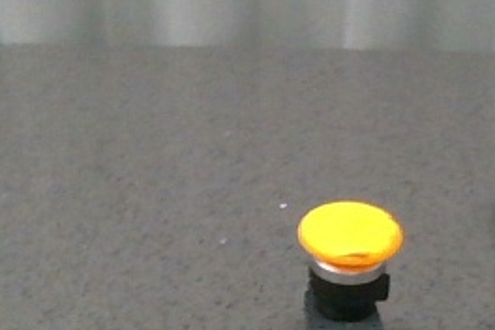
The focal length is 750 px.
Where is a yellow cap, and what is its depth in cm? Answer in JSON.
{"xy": [342, 233], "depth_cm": 27.3}
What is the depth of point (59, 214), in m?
0.421
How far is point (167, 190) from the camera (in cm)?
44.6
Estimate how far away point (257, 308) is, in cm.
34.9
